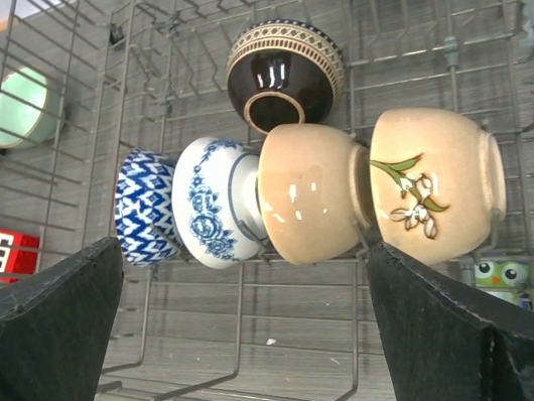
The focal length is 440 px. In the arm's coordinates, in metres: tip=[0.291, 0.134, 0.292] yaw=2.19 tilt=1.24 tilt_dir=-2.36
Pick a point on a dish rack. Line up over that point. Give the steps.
Dish rack: at (244, 354)
Spot straight below the gripper: (383, 309)
Gap right in the image ≈ -0.139 m
Gap up in the image ≈ -0.038 m
Image right, in the arm's axes = (cos(yaw), sin(yaw)) = (cos(2.19), sin(2.19)) = (-0.580, 0.814)
Image up, in the arm's axes = (-sin(yaw), cos(yaw)) = (-0.814, -0.580)
Move = gap right * image right + gap up * image up = -0.139 * (-0.580, 0.814) + (-0.038) * (-0.814, -0.580) = (0.112, -0.091) m
New position = tip + move = (0.291, 0.134) + (0.112, -0.091) = (0.403, 0.043) m
Distance to move = sqrt(0.112^2 + (-0.091)^2) = 0.144 m
Already lined up (within 0.02 m)? 0.144 >= 0.02, so no
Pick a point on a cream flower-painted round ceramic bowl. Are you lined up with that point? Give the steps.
Cream flower-painted round ceramic bowl: at (437, 168)
Spot straight below the gripper: (383, 309)
Gap right in the image ≈ 0.062 m
Gap up in the image ≈ 0.070 m
Image right, in the arm's axes = (cos(yaw), sin(yaw)) = (cos(2.19), sin(2.19)) = (-0.580, 0.814)
Image up, in the arm's axes = (-sin(yaw), cos(yaw)) = (-0.814, -0.580)
Move = gap right * image right + gap up * image up = 0.062 * (-0.580, 0.814) + 0.070 * (-0.814, -0.580) = (-0.093, 0.010) m
New position = tip + move = (0.291, 0.134) + (-0.093, 0.010) = (0.198, 0.144) m
Distance to move = sqrt((-0.093)^2 + 0.010^2) = 0.094 m
Lined up (within 0.02 m)? 0.094 >= 0.02, so no
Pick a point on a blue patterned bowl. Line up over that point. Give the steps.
Blue patterned bowl: at (146, 233)
Spot straight below the gripper: (383, 309)
Gap right in the image ≈ -0.177 m
Gap up in the image ≈ 0.064 m
Image right, in the arm's axes = (cos(yaw), sin(yaw)) = (cos(2.19), sin(2.19)) = (-0.580, 0.814)
Image up, in the arm's axes = (-sin(yaw), cos(yaw)) = (-0.814, -0.580)
Move = gap right * image right + gap up * image up = -0.177 * (-0.580, 0.814) + 0.064 * (-0.814, -0.580) = (0.051, -0.181) m
New position = tip + move = (0.291, 0.134) + (0.051, -0.181) = (0.342, -0.047) m
Distance to move = sqrt(0.051^2 + (-0.181)^2) = 0.188 m
Already lined up (within 0.02 m)? 0.188 >= 0.02, so no
